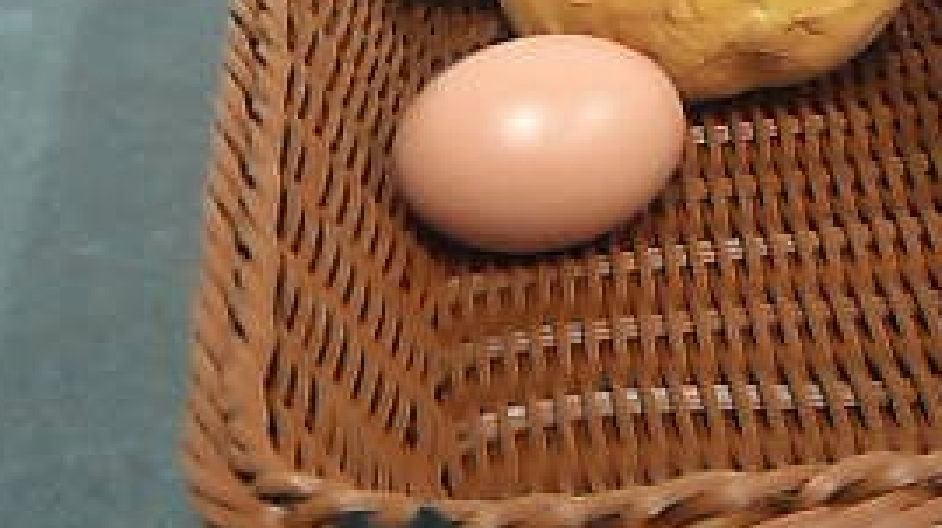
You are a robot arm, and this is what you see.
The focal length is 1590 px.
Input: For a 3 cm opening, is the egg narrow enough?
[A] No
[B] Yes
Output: A
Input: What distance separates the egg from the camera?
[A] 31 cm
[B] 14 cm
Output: A
